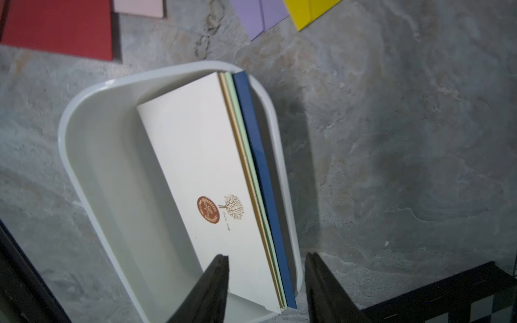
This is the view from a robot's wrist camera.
Can you tell me the distance from the gripper's fingers to the pale green envelope at (229, 77)? 11.4 centimeters
Distance from the jaw tips to the red envelope at (67, 27) along the approach axis? 13.1 centimeters
Where do I need to move, side to side and up and down, to be pointing at the red envelope at (67, 27)? Left: 17.9 centimeters / up: 11.4 centimeters
